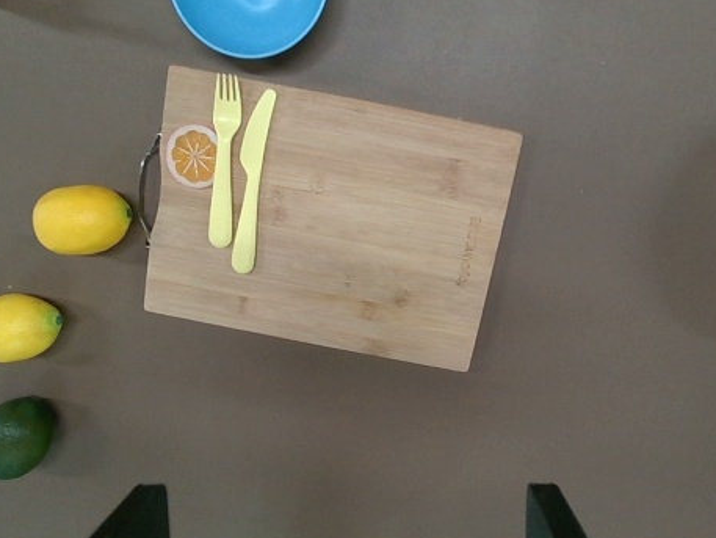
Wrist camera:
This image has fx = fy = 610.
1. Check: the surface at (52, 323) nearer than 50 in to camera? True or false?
True
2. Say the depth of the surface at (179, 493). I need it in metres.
0.667 m
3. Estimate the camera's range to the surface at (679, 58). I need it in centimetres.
53.6 cm
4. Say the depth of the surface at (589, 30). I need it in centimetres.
53.7 cm
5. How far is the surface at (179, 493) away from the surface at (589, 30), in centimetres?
62.5 cm
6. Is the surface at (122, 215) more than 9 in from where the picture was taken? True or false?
True
